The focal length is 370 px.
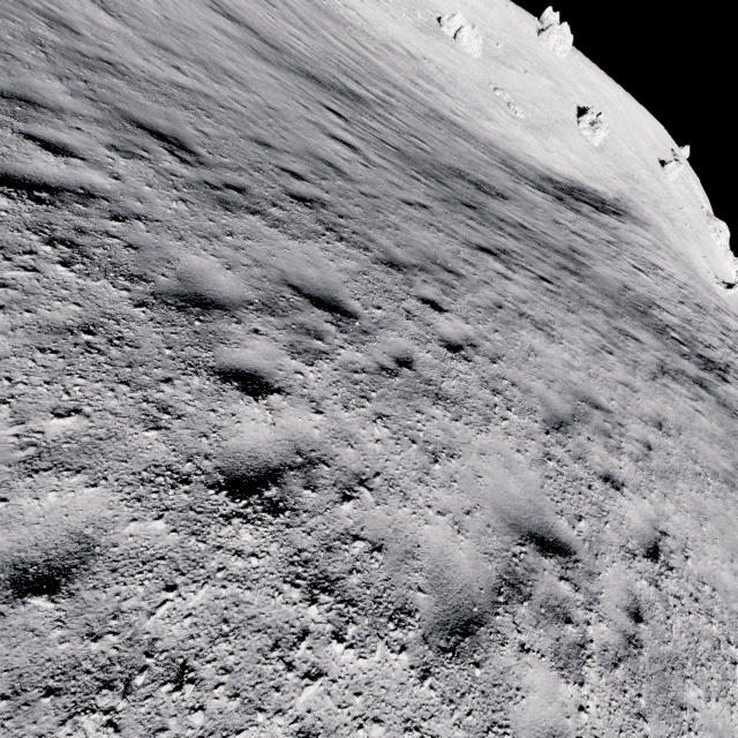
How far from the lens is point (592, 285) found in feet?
45.5

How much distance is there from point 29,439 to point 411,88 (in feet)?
133

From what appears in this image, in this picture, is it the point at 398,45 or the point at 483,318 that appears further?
the point at 398,45

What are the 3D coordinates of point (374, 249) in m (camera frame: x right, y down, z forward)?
(0.10, -2.31, 7.15)

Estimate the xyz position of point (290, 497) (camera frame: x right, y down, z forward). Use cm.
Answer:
(-68, 111, 318)

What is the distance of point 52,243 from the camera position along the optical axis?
3664 millimetres

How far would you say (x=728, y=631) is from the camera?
510cm

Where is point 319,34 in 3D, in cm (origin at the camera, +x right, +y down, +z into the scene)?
(-331, -2264, 2494)

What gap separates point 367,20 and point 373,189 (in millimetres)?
45309

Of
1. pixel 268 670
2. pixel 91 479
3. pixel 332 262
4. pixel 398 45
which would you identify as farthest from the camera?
pixel 398 45

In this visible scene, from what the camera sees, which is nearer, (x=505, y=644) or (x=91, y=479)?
(x=91, y=479)

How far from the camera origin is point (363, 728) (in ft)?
8.04

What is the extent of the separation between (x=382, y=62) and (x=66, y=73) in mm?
36915

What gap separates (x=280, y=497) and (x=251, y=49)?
53.8 feet

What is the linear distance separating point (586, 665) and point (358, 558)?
2.63 metres

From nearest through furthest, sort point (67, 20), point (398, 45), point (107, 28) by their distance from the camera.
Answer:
point (67, 20) → point (107, 28) → point (398, 45)

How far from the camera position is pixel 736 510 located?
7.64 metres

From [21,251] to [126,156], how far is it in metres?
2.67

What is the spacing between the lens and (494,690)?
9.95ft

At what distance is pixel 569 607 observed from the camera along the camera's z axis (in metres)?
3.96

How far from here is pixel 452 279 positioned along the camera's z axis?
8047mm

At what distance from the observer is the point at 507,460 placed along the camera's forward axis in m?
4.97

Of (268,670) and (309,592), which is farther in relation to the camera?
(309,592)
